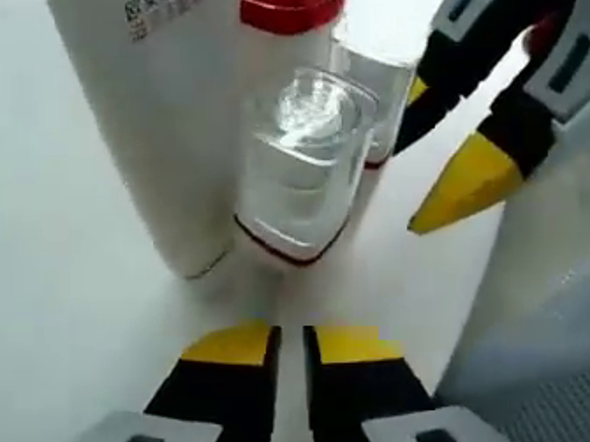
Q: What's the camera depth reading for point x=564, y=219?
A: Point x=564, y=219 is at a depth of 19.9 centimetres.
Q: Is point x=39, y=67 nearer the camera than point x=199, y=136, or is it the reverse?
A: Looking at point x=39, y=67 and point x=199, y=136, the camera sits closer to point x=199, y=136.
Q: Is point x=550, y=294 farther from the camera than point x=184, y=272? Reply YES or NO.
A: YES
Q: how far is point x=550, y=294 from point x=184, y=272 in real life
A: The straight-line distance between point x=184, y=272 and point x=550, y=294 is 20.0 centimetres.
